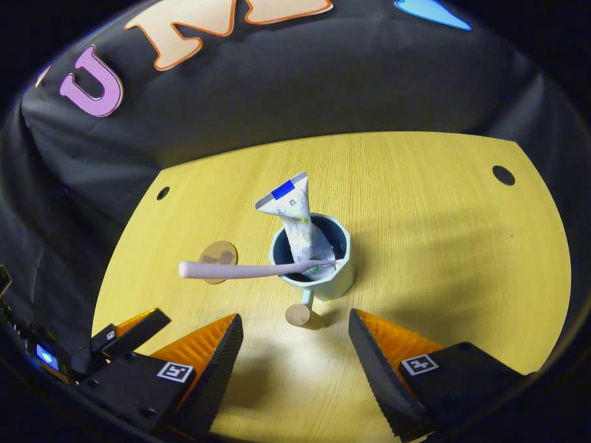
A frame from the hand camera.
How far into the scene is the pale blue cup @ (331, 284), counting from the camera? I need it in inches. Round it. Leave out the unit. 7
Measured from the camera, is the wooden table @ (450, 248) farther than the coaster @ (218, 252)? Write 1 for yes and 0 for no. 0
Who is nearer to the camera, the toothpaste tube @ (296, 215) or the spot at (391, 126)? toothpaste tube @ (296, 215)
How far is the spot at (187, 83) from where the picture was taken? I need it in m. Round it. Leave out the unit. 0.33
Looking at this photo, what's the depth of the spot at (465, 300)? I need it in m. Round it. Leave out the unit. 0.18
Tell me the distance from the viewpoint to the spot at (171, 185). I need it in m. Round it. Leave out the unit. 0.57
